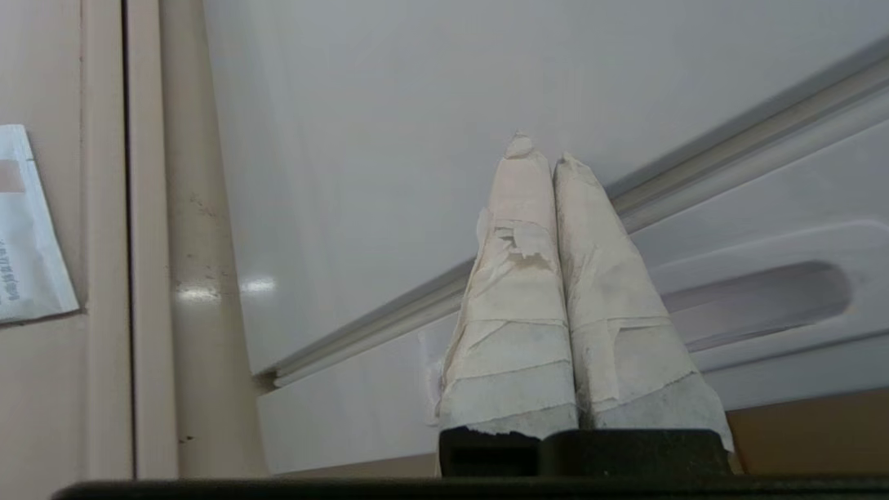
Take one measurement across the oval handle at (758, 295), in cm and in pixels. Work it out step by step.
Physical size ≈ 1.4 cm
Endpoints: (753, 273), (767, 334)
Size in the image = √((767 − 753)² + (334 − 273)²) = 63 px
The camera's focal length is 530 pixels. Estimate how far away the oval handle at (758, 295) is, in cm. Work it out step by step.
Distance = focal length × physical size ÷ size in the image = 530 × 1.4 ÷ 63 = 11.8 cm
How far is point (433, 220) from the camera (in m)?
0.187
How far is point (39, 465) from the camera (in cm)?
22.3
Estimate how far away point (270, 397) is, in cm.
25.8
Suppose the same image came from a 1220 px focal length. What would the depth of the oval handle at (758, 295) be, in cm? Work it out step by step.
Distance = focal length × physical size ÷ size in the image = 1220 × 1.4 ÷ 63 = 27.1 cm
